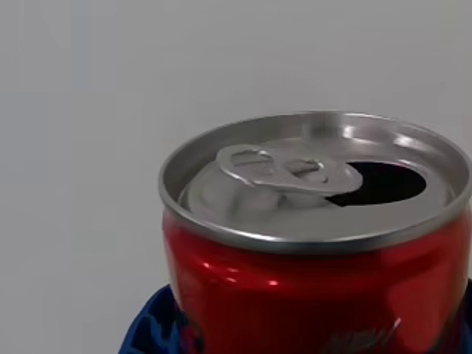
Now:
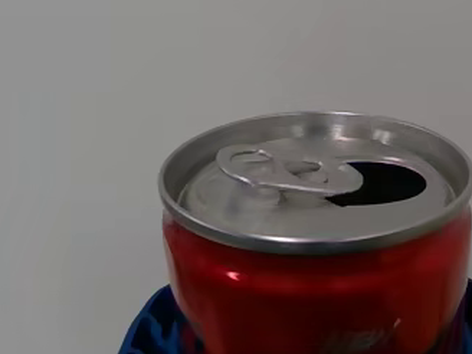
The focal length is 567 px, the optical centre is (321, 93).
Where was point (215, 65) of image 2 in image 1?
[130, 159]
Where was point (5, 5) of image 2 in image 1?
[5, 160]
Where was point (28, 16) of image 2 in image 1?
[20, 162]
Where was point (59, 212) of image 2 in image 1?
[64, 281]
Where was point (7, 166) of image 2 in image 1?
[25, 262]
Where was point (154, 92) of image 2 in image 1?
[102, 185]
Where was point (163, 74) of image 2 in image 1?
[104, 173]
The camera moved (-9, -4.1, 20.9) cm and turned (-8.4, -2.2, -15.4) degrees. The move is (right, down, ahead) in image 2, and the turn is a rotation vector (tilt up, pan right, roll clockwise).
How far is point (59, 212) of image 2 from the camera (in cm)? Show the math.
Same point in image 1: (64, 281)
Lens distortion: small
With the camera's turn undone = (64, 281) rotated by (8.4, 2.2, 15.4) degrees = (68, 123)
Shift in y = 123 − 212 = -89 px
Pixels from centre = 123 − 93 = 30 px
Depth = (focal length × move down − pixels from centre × move ahead) ÷ shift = (567 × (-4.1) − 30 × 20.9) ÷ (-89) = (-2324.7 − 627) ÷ (-89) = -2951.7 ÷ (-89) = 33.2 cm
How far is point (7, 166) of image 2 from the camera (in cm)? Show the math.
Same point in image 1: (25, 262)
Lens distortion: small
With the camera's turn undone = (25, 262) rotated by (8.4, 2.2, 15.4) degrees = (36, 96)
Shift in y = 96 − 166 = -70 px
Pixels from centre = 96 − 93 = 3 px
Depth = (focal length × move down − pixels from centre × move ahead) ÷ shift = (567 × (-4.1) − 3 × 20.9) ÷ (-70) = (-2324.7 − 62.7) ÷ (-70) = -2387.4 ÷ (-70) = 34.1 cm
